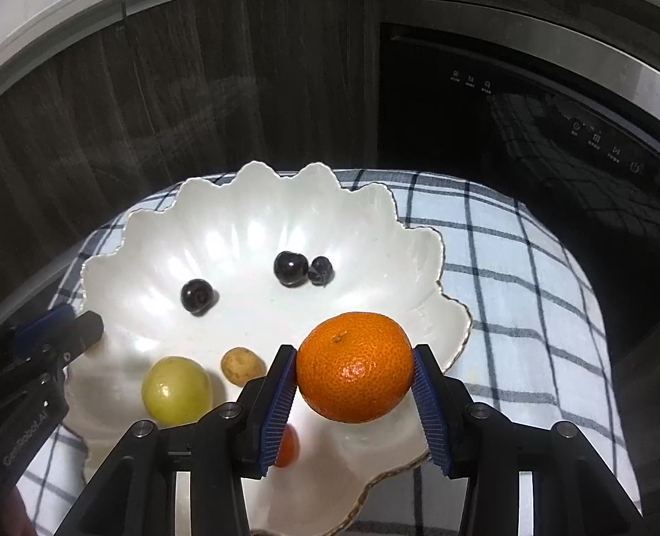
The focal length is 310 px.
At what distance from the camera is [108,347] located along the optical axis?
19.4 cm

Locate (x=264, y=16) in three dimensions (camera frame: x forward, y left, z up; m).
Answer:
(0.350, 0.111, 0.388)

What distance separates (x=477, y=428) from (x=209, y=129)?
1.694 ft

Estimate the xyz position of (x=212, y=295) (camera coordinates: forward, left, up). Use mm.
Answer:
(237, 96, -23)

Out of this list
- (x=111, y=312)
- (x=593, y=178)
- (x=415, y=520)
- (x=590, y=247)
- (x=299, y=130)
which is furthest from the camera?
(x=299, y=130)

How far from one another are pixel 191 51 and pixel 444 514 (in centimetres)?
57.7

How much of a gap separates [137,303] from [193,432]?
0.677 feet

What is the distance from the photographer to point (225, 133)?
0.459 m

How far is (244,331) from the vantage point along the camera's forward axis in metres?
0.228

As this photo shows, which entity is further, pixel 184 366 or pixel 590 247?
pixel 590 247

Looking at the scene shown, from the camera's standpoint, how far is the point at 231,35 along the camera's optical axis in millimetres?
348

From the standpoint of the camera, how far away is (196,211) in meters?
0.264

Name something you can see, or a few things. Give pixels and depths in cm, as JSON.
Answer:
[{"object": "white scalloped bowl", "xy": [260, 195], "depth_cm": 26.9}, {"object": "yellow-green fruit", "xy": [177, 389], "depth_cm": 15.3}, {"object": "black oven door", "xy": [549, 115], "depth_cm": 26.3}, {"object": "checked cloth", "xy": [523, 274], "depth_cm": 23.5}, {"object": "mandarin", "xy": [354, 366], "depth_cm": 9.8}]

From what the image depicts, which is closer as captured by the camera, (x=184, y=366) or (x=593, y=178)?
(x=184, y=366)

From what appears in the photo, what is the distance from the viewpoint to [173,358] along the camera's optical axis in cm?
16.7

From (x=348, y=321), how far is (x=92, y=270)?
0.228 metres

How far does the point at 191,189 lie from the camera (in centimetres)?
26.1

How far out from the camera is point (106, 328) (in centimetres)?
20.0
